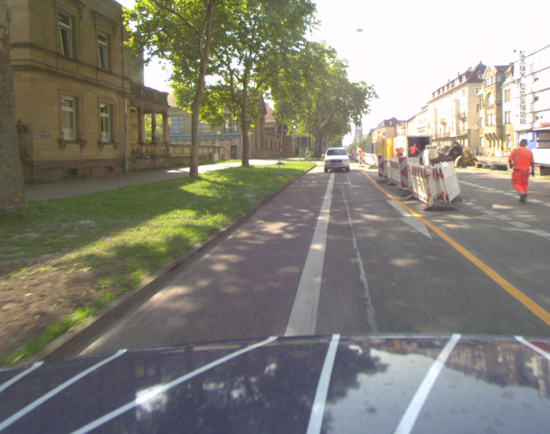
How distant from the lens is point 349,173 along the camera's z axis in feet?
79.8

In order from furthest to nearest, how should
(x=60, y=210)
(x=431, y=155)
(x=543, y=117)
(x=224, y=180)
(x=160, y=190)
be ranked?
(x=543, y=117), (x=431, y=155), (x=224, y=180), (x=160, y=190), (x=60, y=210)

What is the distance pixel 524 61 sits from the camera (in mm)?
42613

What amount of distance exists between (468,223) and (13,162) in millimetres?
9307

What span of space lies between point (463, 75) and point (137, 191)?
77196mm

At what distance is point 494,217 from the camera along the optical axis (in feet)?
24.5

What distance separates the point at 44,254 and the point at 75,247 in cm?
46

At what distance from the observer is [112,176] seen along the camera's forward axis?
68.3ft

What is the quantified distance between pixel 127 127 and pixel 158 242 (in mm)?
17317

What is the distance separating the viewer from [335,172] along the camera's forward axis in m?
25.6

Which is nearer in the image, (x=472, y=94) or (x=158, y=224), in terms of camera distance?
(x=158, y=224)

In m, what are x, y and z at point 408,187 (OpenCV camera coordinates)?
(4.38, -0.93, 11.06)

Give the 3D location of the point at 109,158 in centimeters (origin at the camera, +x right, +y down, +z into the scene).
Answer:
(-860, -328, 2061)

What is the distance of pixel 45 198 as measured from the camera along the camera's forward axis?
41.8ft

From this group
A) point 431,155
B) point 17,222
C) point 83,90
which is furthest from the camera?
point 431,155

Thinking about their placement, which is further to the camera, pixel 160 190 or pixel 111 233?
pixel 160 190

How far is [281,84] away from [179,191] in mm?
18170

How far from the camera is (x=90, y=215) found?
29.6 ft

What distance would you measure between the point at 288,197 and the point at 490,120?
58.3m

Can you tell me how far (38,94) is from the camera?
1583 centimetres

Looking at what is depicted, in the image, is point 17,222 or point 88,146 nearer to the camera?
point 17,222

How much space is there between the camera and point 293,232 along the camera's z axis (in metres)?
7.74

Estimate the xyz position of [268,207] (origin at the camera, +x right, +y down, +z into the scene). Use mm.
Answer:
(-97, -322, 11370)
